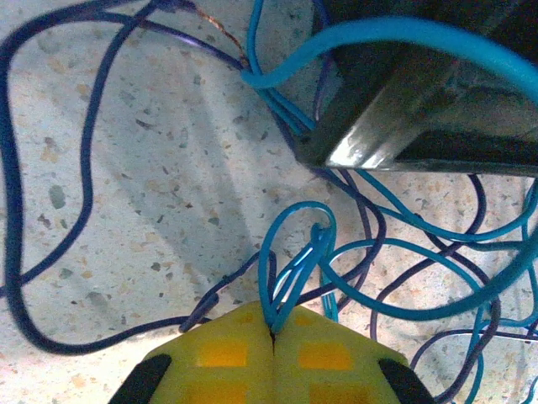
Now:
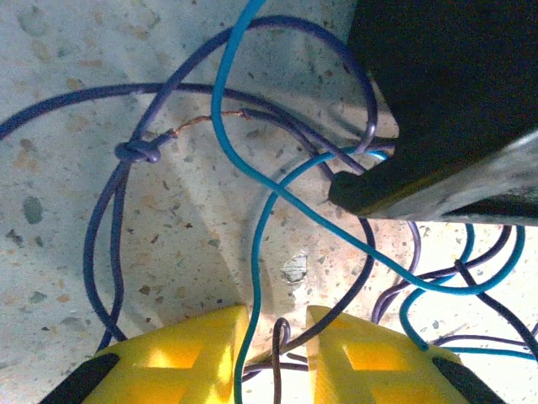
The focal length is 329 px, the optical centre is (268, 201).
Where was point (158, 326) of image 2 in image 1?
[171, 302]
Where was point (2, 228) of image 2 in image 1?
[33, 213]
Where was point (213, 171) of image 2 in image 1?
[206, 155]
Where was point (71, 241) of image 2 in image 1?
[90, 222]
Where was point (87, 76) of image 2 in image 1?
[92, 81]
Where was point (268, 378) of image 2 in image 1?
hidden
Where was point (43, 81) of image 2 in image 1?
[58, 88]
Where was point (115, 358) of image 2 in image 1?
on the gripper
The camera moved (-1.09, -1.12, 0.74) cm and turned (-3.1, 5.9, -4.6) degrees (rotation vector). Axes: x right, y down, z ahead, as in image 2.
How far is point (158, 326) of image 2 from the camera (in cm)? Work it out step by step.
Same point in image 1: (171, 302)
Lens distortion: small
With the camera's turn undone = (171, 302) rotated by (3.1, -5.9, 4.6) degrees = (127, 277)
Parallax in y = 277 - 326 = -49 px
Pixels from centre = 277 - 201 = 76 px
Depth = (focal length * move down - pixels from centre * move ahead) / parallax = (329 * (-1.12) - 76 * 0.74) / (-49) = (-368.48 - 56.24) / (-49) = -424.72 / (-49) = 8.7 cm
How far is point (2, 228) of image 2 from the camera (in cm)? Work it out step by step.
Same point in image 1: (33, 213)
Lens distortion: small
With the camera's turn undone = (33, 213) rotated by (3.1, -5.9, 4.6) degrees = (-22, 173)
Parallax in y = 173 - 228 = -55 px
Pixels from centre = 173 - 201 = -28 px
Depth = (focal length * move down - pixels from centre * move ahead) / parallax = (329 * (-1.12) - (-28) * 0.74) / (-55) = (-368.48 - (-20.72)) / (-55) = -347.76 / (-55) = 6.3 cm
